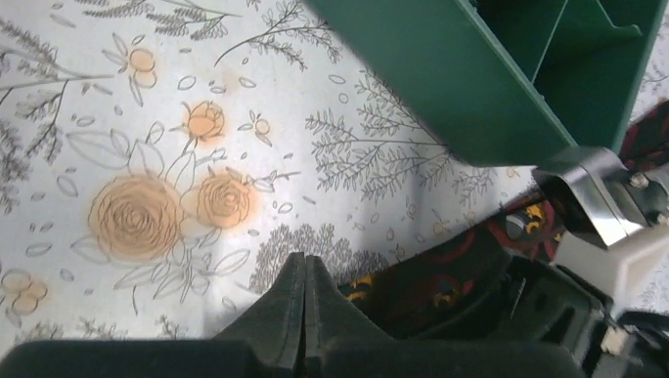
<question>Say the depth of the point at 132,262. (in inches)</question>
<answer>7.1 inches</answer>
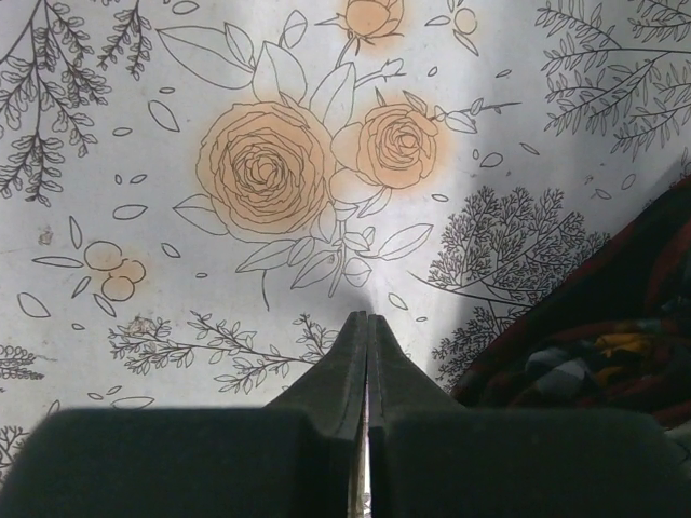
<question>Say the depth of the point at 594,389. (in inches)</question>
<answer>5.9 inches</answer>
